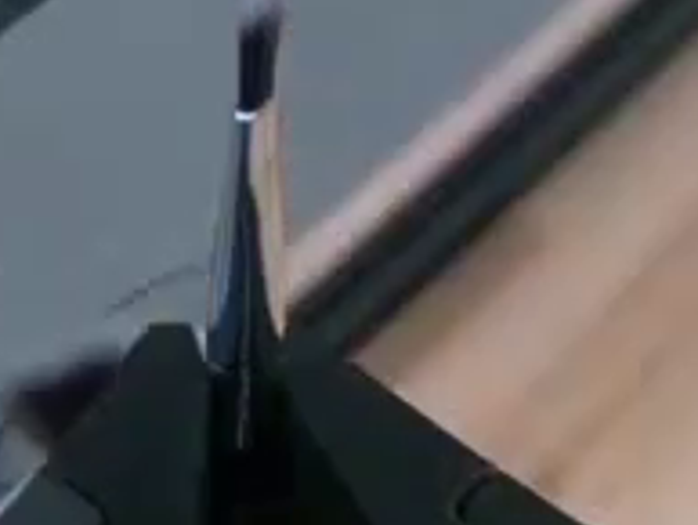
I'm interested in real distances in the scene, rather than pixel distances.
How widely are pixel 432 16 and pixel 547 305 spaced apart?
118.1 centimetres

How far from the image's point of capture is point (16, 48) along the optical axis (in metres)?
1.533

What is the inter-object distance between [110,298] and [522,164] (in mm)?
1002

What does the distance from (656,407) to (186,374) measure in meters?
0.283

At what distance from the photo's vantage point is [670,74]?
41.6cm

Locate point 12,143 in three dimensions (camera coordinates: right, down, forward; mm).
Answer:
(-431, -152, 1451)

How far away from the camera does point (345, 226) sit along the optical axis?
14.71 inches

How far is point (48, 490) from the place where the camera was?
72mm

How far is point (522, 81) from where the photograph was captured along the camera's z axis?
399mm

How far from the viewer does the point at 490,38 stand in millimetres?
1487

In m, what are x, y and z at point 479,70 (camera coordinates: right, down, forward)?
(0.151, -0.234, 1.459)

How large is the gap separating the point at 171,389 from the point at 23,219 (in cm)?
136.1

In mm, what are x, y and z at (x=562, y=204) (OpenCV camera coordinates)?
(66, -19, 392)

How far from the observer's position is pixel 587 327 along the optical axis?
0.370m

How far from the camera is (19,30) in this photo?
5.076 feet

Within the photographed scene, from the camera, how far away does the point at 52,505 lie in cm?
7.0

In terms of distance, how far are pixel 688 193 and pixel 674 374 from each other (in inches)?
2.48
